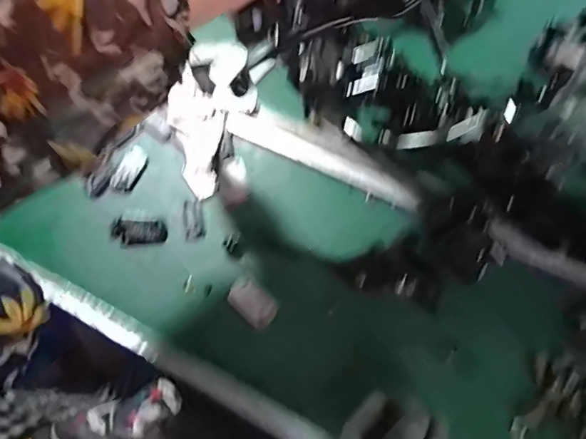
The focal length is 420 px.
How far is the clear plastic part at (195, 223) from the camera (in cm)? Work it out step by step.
Endpoints: (189, 199), (195, 241)
Real size ≈ 4.6 cm
Apparent size = √((195 - 189)² + (241 - 199)²) = 42 px
Distance = focal length × real size / apparent size = 420 × 4.6 / 42 = 46.0 cm
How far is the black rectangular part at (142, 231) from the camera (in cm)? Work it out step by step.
Endpoints: (109, 231), (168, 233)
Real size ≈ 6.3 cm
Apparent size = √((168 - 109)² + (233 - 231)²) = 59 px
Distance = focal length × real size / apparent size = 420 × 6.3 / 59 = 44.8 cm
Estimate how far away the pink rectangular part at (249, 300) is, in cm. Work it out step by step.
Endpoints: (233, 283), (272, 321)
Real size ≈ 5.5 cm
Apparent size = √((272 - 233)² + (321 - 283)²) = 54 px
Distance = focal length × real size / apparent size = 420 × 5.5 / 54 = 42.8 cm
